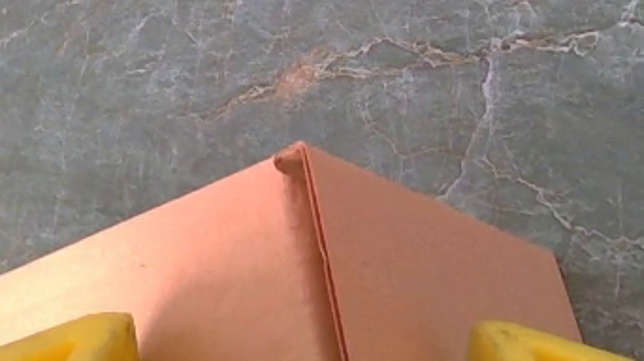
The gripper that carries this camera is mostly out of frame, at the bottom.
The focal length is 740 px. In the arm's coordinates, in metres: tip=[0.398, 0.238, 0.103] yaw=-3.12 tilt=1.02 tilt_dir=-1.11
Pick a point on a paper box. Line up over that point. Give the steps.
Paper box: pixel (304, 294)
Spot straight below the gripper: (308, 356)
Gap right in the picture ≈ 0.008 m
Gap up in the picture ≈ 0.006 m
Picture right, in the arm's axes = (cos(yaw), sin(yaw)) = (cos(-3.12), sin(-3.12)) = (-1.000, -0.022)
Picture up, in the arm's axes = (-sin(yaw), cos(yaw)) = (0.022, -1.000)
Move = gap right × picture right + gap up × picture up = 0.008 × (-1.000, -0.022) + 0.006 × (0.022, -1.000) = (-0.008, -0.006) m
Goal = tip + move = (0.398, 0.238) + (-0.008, -0.006) = (0.390, 0.232) m
Length of the move = √((-0.008)² + (-0.006)²) = 0.010 m
Lined up already (within 0.02 m)? 0.010 < 0.02, so yes
